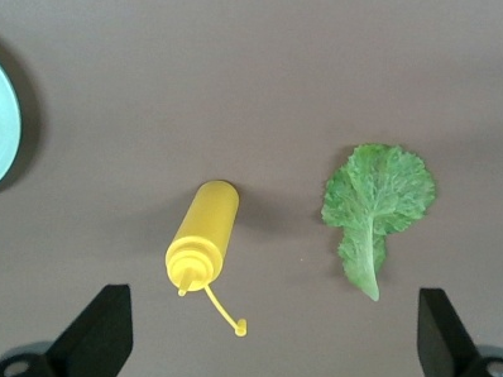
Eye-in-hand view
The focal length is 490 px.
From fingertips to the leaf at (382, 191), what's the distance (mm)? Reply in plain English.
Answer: Approximately 370 millimeters.
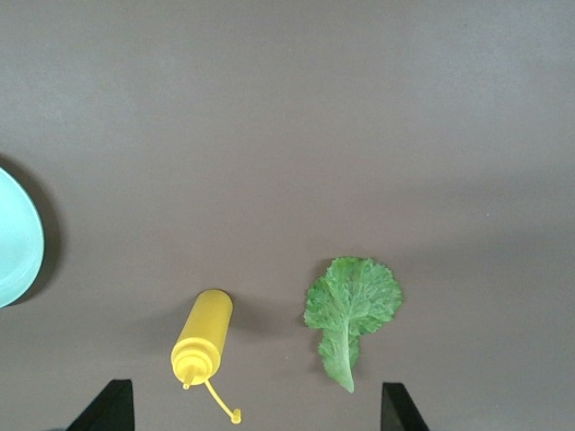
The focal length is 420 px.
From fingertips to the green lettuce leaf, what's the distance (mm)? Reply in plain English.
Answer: Approximately 372 millimeters.
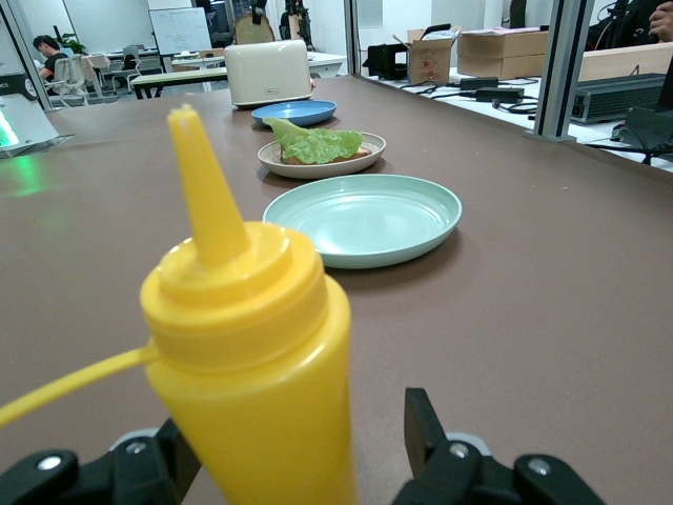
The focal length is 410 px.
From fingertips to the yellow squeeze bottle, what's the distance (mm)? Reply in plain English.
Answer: Approximately 95 millimeters.
